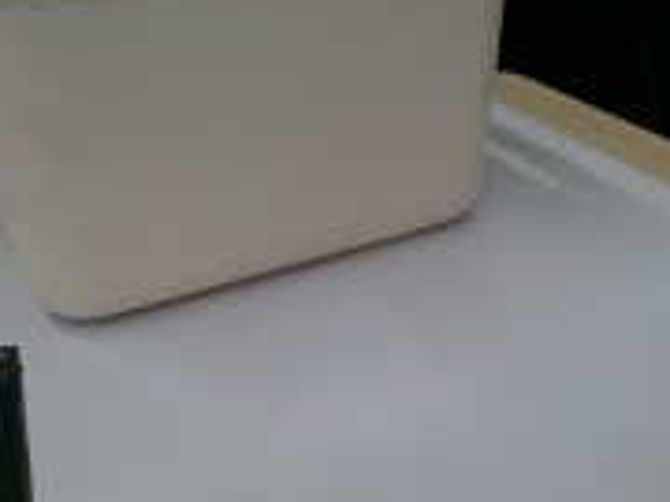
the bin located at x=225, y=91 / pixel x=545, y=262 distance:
18.2 centimetres
